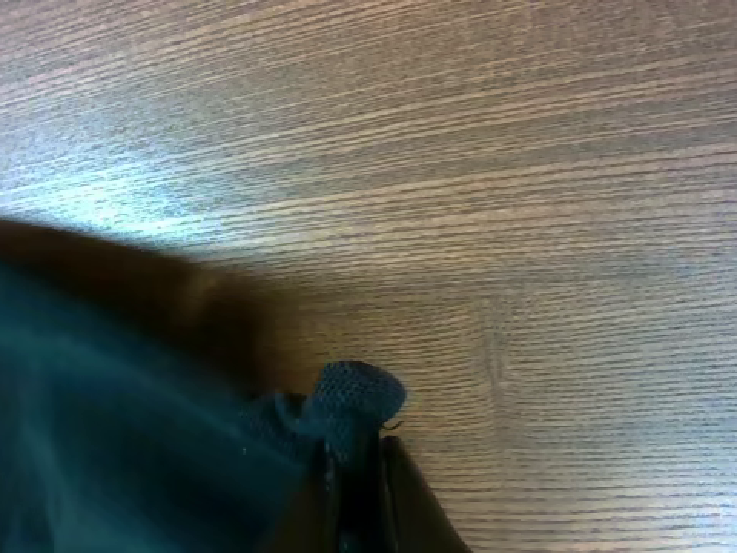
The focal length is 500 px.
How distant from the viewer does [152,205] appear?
199 mm

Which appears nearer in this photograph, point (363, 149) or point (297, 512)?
point (297, 512)

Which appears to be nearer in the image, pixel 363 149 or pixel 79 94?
pixel 363 149

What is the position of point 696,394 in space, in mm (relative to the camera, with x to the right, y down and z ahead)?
(110, 40, 166)

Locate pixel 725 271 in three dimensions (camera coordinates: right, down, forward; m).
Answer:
(0.116, -0.002, 0.160)

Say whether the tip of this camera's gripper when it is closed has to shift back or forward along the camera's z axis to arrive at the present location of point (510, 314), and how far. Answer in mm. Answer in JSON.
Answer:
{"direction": "forward", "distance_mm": 81}

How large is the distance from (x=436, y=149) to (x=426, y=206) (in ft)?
0.066

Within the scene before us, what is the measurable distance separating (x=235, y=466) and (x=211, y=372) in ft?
0.125

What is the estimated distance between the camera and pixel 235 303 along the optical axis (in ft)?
0.645

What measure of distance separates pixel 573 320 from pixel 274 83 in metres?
0.136

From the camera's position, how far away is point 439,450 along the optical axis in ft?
0.614

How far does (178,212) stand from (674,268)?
181mm

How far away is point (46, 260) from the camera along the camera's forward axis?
21.2 centimetres

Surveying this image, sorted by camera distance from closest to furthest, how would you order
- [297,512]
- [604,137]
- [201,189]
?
1. [297,512]
2. [604,137]
3. [201,189]

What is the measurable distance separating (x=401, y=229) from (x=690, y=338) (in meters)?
0.104

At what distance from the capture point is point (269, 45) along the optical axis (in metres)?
0.181

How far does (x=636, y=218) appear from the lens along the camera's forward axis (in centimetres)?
16.3

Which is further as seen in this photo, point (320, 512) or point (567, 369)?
point (567, 369)

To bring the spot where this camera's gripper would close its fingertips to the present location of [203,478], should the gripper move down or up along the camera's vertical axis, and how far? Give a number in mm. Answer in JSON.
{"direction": "down", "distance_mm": 47}

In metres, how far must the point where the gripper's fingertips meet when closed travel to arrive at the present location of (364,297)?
0.095

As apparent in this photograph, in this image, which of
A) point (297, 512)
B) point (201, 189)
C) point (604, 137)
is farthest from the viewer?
point (201, 189)

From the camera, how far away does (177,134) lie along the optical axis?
0.632 feet

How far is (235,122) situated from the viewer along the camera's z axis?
0.187 m

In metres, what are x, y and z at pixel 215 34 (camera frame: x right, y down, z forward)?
(-0.057, -0.090, 0.185)

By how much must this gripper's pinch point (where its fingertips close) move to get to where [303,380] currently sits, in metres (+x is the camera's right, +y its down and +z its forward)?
(-0.025, 0.006, 0.100)

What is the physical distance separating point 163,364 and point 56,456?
7.1 cm

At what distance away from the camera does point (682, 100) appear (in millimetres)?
156
